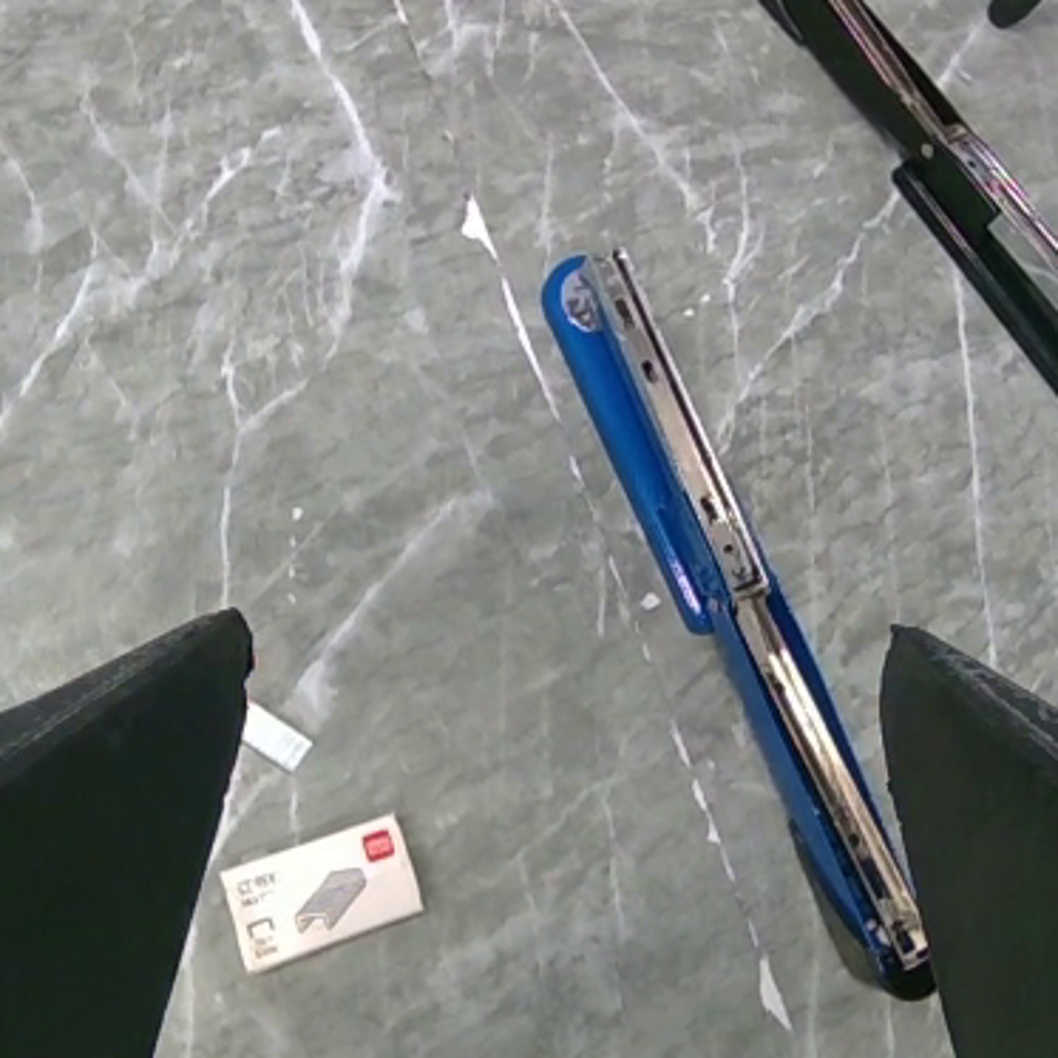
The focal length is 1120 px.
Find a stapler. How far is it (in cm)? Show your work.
Position in the image: (682, 494)
Edges: (573, 260), (915, 995)
Apparent size = sqrt((915 - 573)^2 + (995 - 260)^2) = 811 px
Real size ≈ 28.5 cm
Distance = focal length * real size / apparent size = 1120 * 28.5 / 811 = 39.4 cm
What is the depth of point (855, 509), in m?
0.44
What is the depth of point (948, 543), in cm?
44.5
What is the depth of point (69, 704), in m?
0.11
